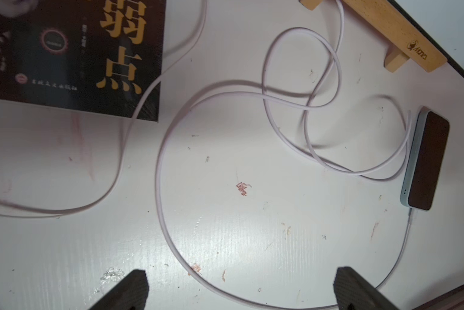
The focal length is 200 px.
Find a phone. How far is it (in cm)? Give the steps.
Location: (426, 161)
Edge pixels: (415, 208), (435, 113)
Size in the image = √((435 - 415)² + (208 - 113)²) = 97 px
True size ≈ 14.8 cm
Depth = focal length · true size / size in the image = 200 · 14.8 / 97 = 30.5 cm
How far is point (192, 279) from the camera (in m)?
0.21
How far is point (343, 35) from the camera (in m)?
0.26
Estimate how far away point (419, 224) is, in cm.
35.5
